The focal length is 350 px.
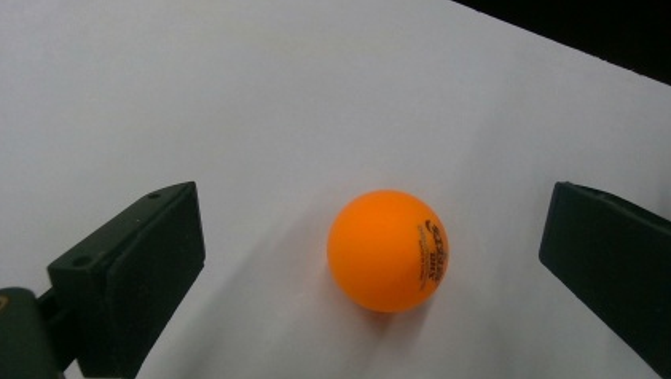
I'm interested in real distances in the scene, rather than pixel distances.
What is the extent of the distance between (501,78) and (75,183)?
23.6 cm

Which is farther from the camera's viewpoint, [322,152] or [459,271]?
[322,152]

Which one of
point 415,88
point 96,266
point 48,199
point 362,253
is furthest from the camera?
point 415,88

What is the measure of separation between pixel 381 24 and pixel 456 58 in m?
0.056

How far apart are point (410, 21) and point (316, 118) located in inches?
4.96

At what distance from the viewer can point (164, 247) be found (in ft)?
0.244

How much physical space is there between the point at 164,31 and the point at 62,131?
86 mm

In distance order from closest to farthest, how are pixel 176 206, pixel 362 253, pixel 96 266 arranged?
pixel 96 266 → pixel 176 206 → pixel 362 253

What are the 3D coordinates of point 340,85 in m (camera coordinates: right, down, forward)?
(0.003, -0.059, 0.194)

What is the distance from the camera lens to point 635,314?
70 millimetres

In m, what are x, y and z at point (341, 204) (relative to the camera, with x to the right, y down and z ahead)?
(0.003, 0.007, 0.149)

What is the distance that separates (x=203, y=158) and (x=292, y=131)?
0.044 m

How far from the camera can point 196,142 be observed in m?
0.156

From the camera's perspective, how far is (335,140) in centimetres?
16.9

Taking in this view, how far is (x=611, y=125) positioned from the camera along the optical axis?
21.0 centimetres

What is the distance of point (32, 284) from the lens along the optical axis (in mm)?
112

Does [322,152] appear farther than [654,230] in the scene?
Yes

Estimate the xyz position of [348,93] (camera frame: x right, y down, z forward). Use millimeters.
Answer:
(7, -53, 191)

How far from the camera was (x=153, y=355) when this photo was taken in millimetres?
106

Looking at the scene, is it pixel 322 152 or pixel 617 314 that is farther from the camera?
pixel 322 152

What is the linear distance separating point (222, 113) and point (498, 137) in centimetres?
14.6

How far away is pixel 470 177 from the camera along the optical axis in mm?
169

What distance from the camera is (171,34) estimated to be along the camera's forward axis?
0.198 meters
